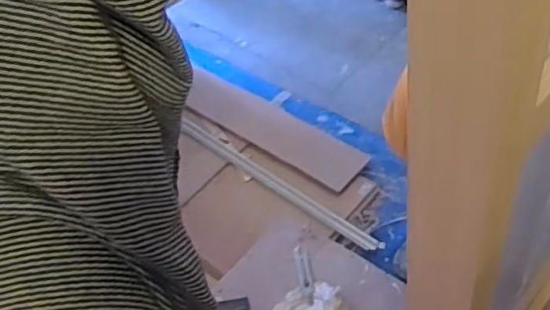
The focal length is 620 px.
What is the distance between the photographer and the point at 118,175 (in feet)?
0.724

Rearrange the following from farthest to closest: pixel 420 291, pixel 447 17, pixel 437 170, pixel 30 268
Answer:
pixel 420 291, pixel 437 170, pixel 447 17, pixel 30 268

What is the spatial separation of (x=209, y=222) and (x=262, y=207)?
211mm

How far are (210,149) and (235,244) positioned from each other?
1.412 ft

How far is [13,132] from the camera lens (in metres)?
0.201

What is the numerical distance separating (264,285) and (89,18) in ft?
4.460

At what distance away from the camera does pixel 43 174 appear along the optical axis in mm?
204

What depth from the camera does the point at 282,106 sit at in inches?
113.46

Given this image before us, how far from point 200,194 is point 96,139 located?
224.4cm

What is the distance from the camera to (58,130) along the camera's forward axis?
208 millimetres

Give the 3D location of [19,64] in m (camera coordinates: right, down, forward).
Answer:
(-0.077, -0.027, 0.201)

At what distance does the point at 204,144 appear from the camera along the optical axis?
2566mm

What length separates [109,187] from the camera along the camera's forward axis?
0.714ft

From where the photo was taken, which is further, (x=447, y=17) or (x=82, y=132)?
(x=447, y=17)

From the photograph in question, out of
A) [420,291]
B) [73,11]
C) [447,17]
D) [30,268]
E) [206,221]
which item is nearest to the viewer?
[73,11]

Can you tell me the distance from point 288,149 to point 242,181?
9.27 inches

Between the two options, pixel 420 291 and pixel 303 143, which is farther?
pixel 303 143

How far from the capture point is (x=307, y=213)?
237.4 cm

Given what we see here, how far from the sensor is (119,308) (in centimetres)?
22.8

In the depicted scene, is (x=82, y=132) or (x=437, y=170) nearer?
(x=82, y=132)

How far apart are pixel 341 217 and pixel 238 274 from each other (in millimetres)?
844

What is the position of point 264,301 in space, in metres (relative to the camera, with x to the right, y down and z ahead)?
(-0.024, 0.349, 1.481)

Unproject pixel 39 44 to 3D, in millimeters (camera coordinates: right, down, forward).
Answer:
(-71, -33, 201)
